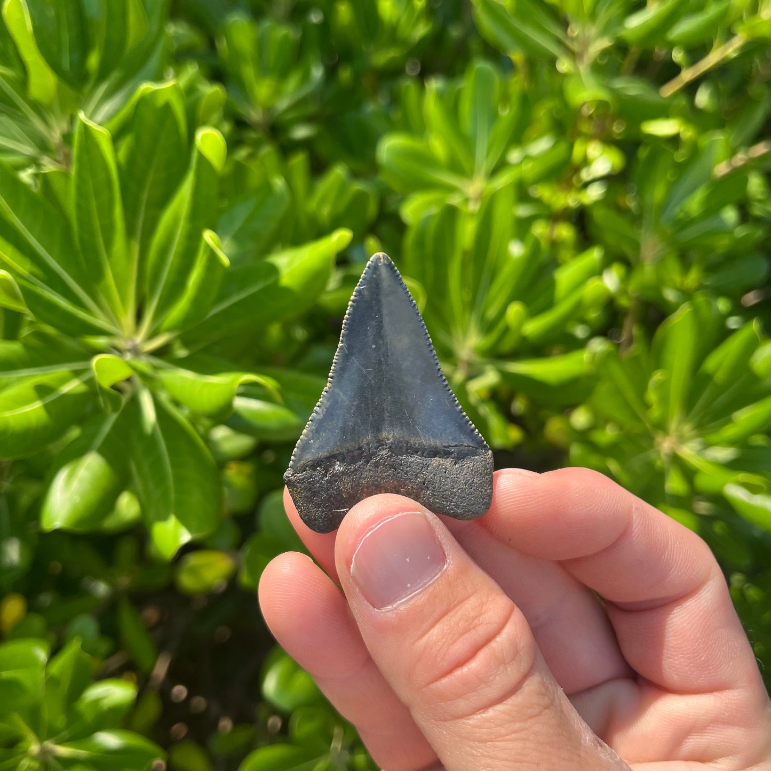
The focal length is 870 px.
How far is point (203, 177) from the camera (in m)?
0.204
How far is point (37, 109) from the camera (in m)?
0.228
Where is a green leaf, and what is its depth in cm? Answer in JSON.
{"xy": [152, 164], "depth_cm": 21.3}
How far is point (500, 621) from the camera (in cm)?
18.4
